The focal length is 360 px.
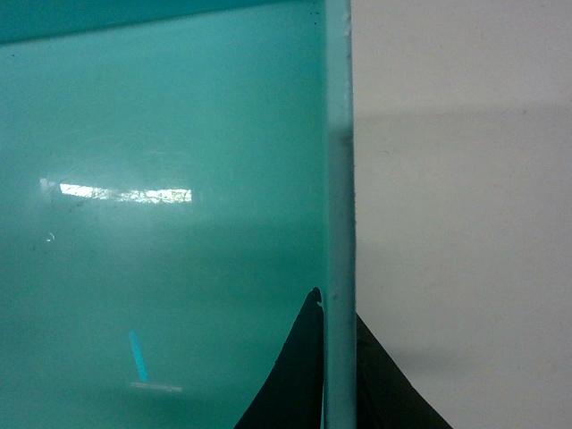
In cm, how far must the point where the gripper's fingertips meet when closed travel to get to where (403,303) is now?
12.3

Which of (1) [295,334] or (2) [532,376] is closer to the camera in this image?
(1) [295,334]

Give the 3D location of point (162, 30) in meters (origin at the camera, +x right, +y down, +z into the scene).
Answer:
(-0.060, -0.088, 0.163)

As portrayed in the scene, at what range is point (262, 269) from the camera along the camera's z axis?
0.521 feet

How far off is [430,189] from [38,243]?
0.697 feet

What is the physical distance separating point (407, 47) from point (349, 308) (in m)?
0.191

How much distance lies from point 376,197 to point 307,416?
0.167 m

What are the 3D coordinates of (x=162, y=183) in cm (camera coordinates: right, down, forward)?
(-5.9, -1.7, 16.2)

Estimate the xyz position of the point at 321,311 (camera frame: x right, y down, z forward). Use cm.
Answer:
(0.7, 2.2, 8.8)

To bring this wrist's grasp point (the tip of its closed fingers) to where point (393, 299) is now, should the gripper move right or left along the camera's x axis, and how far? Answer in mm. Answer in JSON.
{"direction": "right", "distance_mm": 50}

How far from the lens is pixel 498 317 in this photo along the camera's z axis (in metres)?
0.203

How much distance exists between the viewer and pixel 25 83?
17.8 centimetres

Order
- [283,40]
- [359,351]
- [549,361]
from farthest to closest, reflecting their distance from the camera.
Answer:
[549,361] > [283,40] > [359,351]

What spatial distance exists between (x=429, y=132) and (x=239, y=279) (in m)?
0.142

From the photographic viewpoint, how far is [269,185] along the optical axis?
157 millimetres

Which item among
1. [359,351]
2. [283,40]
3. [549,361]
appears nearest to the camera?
[359,351]

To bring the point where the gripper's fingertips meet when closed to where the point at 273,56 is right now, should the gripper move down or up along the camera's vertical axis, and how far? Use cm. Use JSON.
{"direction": "up", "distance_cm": 9.5}

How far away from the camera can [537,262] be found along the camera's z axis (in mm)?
203

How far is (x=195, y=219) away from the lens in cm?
16.0

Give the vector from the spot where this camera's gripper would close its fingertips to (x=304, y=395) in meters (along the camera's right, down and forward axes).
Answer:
(-0.007, 0.009, -0.037)

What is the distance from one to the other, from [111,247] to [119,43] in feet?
0.316

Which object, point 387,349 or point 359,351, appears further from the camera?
point 387,349

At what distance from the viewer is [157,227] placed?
0.163m

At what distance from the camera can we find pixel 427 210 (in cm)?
21.1

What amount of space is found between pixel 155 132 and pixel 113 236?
52 mm

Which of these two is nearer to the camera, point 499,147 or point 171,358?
point 171,358

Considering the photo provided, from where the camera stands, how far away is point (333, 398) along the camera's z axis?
7.9 cm
